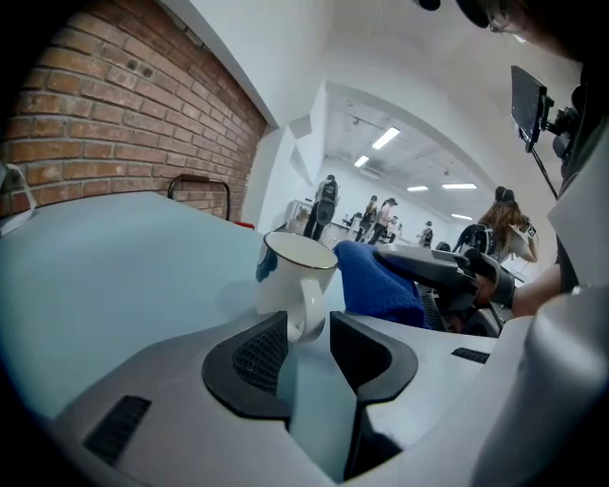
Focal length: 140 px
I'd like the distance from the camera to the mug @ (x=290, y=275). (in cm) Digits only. 11.2
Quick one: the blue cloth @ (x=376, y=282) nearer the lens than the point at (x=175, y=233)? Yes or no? yes
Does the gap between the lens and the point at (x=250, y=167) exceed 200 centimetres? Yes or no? no
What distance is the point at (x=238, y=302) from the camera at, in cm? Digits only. 16.2
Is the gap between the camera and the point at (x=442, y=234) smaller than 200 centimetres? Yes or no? no
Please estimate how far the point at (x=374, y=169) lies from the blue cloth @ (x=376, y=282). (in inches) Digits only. 237.0
